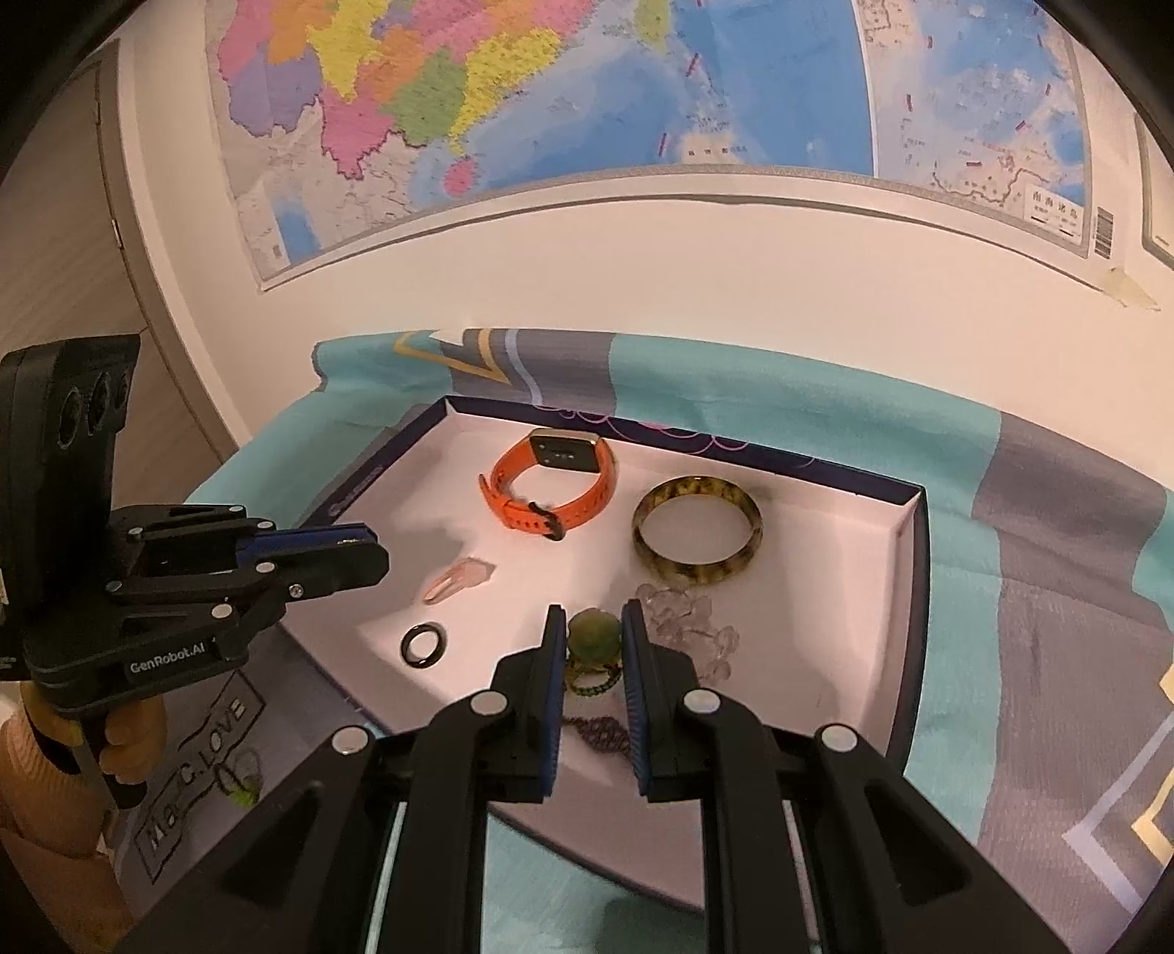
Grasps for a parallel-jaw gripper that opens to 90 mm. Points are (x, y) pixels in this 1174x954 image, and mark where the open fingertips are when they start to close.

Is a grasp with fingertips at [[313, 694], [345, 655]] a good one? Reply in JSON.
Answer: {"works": true}

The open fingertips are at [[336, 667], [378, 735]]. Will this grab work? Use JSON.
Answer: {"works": false, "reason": "slips"}

